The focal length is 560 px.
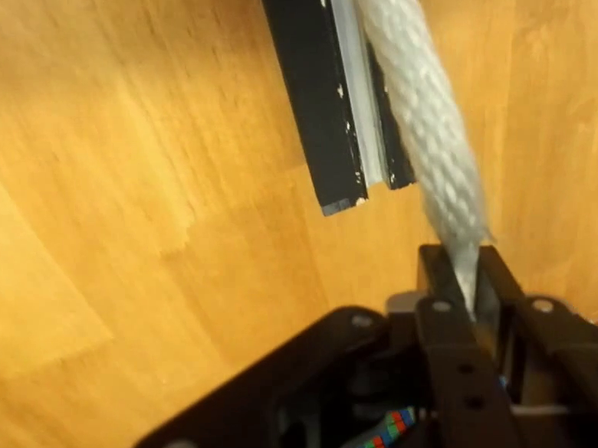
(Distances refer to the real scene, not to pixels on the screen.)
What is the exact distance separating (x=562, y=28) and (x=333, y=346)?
318 millimetres

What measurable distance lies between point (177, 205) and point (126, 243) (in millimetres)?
42

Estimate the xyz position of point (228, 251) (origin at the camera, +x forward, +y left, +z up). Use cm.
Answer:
(39.3, 4.7, -1.9)

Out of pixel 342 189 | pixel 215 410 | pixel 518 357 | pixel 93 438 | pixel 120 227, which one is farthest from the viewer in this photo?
pixel 93 438

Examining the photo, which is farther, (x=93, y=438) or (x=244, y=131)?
(x=93, y=438)

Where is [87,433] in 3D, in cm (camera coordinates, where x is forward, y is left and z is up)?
(47.9, 17.1, -17.1)

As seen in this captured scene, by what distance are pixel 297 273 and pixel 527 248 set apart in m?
0.207

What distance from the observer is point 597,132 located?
407 millimetres

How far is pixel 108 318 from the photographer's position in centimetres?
40.5

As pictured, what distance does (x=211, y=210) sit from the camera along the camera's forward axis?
0.368 metres

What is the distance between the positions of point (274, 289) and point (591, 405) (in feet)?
1.150

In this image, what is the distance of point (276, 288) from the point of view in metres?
0.428

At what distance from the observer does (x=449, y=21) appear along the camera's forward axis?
321 millimetres

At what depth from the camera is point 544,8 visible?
33.0 cm

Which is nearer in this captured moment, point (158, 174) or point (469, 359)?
point (469, 359)

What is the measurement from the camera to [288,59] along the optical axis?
0.254m

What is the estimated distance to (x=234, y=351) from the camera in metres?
0.462
